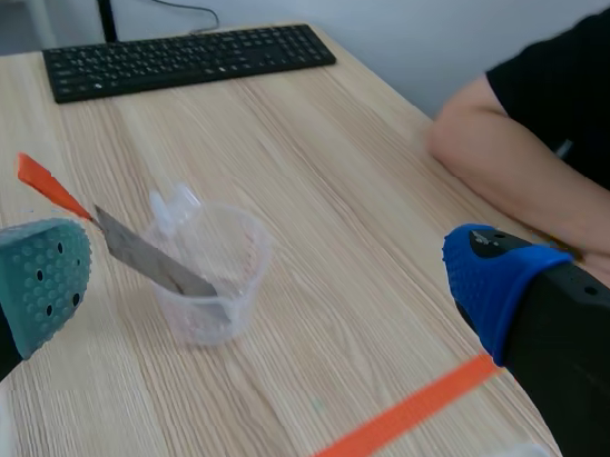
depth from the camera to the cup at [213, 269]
Looking through the camera, the cup at [213, 269] is about 39.8 cm away.
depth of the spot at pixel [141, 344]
Looking through the camera, the spot at pixel [141, 344] is about 35.0 cm away.
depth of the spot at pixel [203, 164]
Looking through the camera, the spot at pixel [203, 164] is about 50.5 cm away.
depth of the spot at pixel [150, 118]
Looking through the camera, the spot at pixel [150, 118] is about 55.0 cm away.
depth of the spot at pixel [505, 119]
Looking through the camera, the spot at pixel [505, 119] is about 49.0 cm away.
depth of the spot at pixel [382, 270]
Looking through the camera, the spot at pixel [382, 270] is about 43.1 cm away.
